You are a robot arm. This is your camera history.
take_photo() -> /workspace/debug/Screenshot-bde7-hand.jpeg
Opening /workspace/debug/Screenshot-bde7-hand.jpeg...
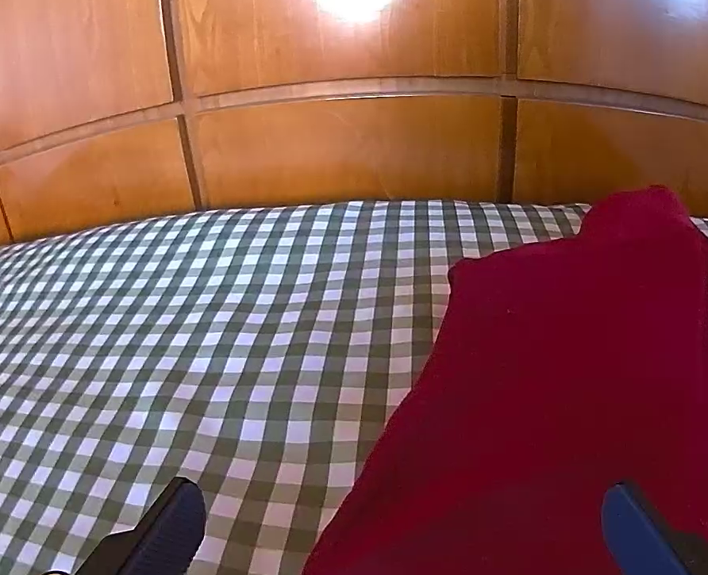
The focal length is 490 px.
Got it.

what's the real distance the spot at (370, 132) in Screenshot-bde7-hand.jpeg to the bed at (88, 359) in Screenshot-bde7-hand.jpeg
39.3 centimeters
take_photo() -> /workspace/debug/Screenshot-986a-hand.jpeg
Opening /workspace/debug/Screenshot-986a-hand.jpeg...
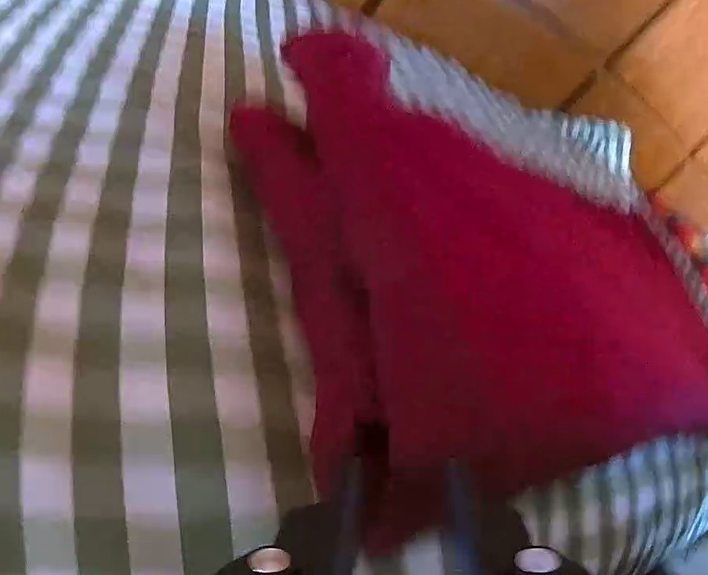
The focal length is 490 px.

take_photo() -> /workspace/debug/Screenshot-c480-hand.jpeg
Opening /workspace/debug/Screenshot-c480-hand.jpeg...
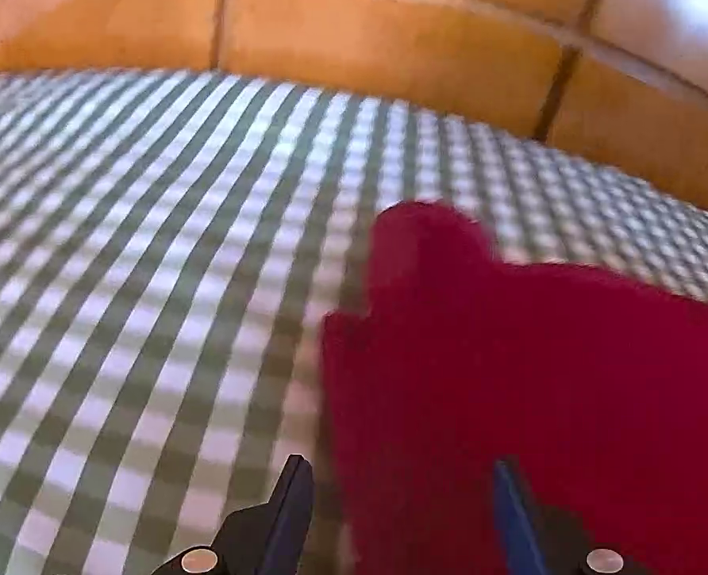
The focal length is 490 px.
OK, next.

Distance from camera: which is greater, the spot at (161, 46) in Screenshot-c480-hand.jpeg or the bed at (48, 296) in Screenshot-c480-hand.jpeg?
the spot at (161, 46) in Screenshot-c480-hand.jpeg
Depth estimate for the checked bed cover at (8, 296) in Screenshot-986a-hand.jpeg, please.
13.0 centimeters
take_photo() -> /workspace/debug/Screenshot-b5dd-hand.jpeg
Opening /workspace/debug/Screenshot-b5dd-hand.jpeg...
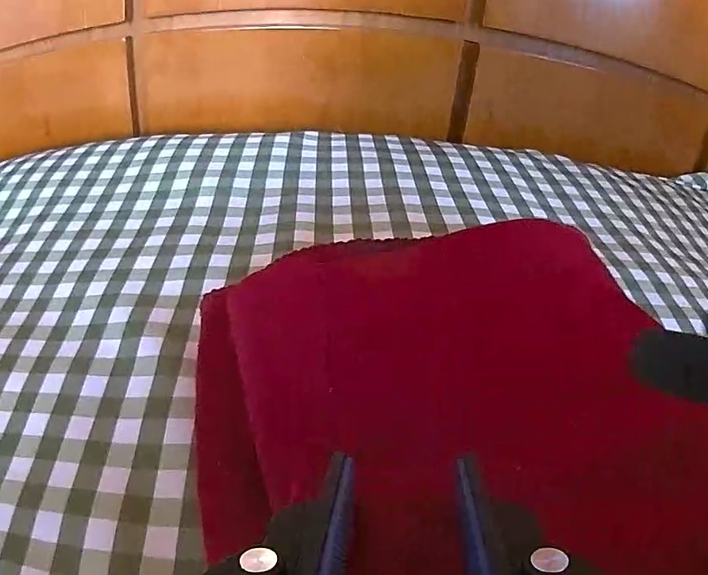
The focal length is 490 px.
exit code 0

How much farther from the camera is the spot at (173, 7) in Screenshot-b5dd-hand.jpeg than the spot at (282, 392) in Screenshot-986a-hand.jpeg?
31.1 centimeters
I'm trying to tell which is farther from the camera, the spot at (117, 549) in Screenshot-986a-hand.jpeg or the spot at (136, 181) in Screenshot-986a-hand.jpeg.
the spot at (136, 181) in Screenshot-986a-hand.jpeg
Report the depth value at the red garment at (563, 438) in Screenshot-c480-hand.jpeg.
19.4 centimeters
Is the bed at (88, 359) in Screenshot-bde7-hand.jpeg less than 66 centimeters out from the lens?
yes
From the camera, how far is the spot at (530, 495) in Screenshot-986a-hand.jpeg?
19.1 centimeters
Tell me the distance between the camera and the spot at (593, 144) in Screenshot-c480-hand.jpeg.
53.9 centimeters
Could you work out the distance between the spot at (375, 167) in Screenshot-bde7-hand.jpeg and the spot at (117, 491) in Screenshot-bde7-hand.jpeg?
46.1 centimeters
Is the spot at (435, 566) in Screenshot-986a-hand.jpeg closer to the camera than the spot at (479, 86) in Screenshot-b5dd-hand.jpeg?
yes
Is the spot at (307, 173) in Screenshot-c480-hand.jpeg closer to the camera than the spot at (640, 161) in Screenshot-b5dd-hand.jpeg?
yes
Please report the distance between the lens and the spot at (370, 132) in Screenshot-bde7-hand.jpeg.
56.4 centimeters
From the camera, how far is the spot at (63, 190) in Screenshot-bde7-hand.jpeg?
65.3 centimeters
